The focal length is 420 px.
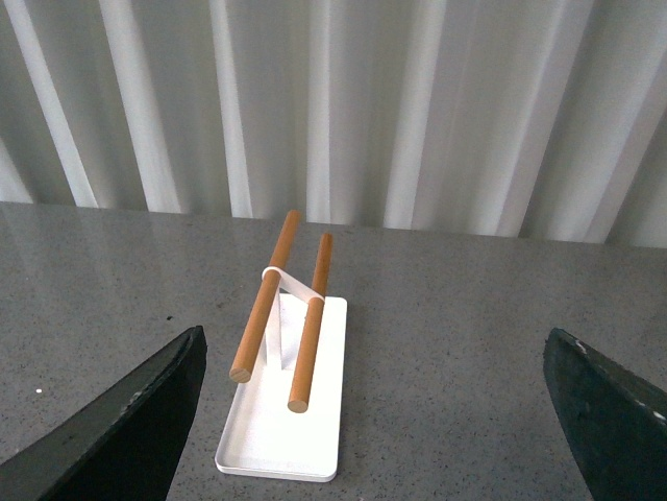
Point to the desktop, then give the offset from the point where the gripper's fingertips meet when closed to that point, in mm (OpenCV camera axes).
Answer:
(459, 365), offset (132, 100, 361)

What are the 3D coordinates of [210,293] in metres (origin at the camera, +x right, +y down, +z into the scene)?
(-0.165, 0.049, 0.557)

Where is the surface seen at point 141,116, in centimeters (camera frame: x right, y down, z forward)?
(-30.4, -22.3, 65.4)

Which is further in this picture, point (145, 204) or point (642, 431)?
point (145, 204)

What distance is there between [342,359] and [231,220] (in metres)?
0.39

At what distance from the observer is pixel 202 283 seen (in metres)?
0.58

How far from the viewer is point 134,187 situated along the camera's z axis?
0.78 metres

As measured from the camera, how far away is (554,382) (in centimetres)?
9.5

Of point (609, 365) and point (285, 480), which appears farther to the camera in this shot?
point (285, 480)

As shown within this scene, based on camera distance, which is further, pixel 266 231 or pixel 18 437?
pixel 266 231

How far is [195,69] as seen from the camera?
25.40 inches

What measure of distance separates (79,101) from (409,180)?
0.55m

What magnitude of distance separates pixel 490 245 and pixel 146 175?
60.6 cm

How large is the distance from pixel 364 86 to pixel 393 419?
1.516ft

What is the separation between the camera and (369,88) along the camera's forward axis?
2.030 feet

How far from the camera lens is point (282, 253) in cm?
38.6

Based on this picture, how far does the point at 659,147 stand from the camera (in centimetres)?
66.8

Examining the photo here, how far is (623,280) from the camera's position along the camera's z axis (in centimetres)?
62.9
